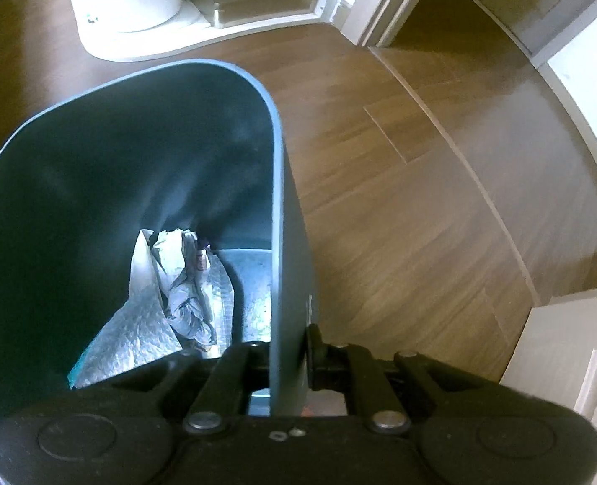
camera distance difference the point at [486, 92] vs the point at [182, 70] (centimeters) ... 67.0
camera distance difference the point at [497, 34] vs the point at [414, 374] (centimeters) ... 99.7
camera distance difference the point at [446, 18] vs the point at [331, 121] (centimeters) ... 34.8
the point at [460, 291] camera depth (centimeters) ... 55.4
Distance (the point at [460, 291], the point at [497, 34]) (centimeters) ... 145.2
the point at [414, 374] / the point at [446, 18] distance (centimeters) ... 142.2
